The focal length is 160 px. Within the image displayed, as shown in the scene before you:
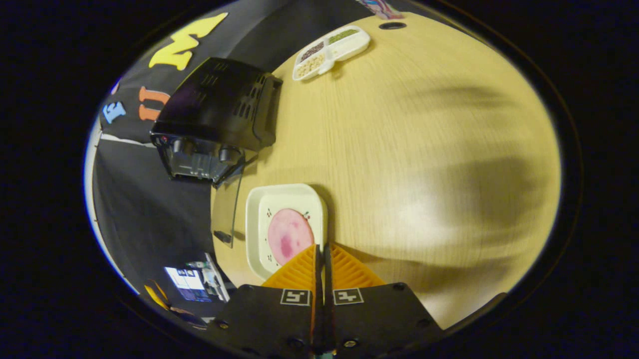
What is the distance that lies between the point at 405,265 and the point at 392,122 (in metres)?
0.136

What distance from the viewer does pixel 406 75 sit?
0.355 ft

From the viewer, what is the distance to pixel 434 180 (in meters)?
0.095

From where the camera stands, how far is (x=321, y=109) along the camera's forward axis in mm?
187

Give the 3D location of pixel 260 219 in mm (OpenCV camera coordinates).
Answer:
(-89, 62, 222)

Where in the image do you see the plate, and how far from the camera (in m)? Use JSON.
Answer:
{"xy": [259, 214], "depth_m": 0.225}

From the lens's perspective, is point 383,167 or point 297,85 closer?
point 383,167

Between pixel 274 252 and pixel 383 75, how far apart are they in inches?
10.66

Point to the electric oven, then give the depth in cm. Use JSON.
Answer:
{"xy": [215, 124], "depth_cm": 18.3}

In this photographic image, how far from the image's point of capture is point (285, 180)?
222mm

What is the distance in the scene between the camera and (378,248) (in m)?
0.118

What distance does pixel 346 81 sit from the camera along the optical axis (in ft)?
0.533

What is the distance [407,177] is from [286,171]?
0.526ft

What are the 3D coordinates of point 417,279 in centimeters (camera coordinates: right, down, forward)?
(7.6, 8.7, 8.8)

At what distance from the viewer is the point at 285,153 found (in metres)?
0.231

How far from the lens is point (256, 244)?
214mm

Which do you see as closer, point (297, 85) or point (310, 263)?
point (310, 263)

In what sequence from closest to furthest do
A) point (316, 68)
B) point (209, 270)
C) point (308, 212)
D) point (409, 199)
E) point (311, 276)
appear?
point (311, 276), point (409, 199), point (308, 212), point (316, 68), point (209, 270)

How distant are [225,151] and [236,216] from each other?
0.742 feet
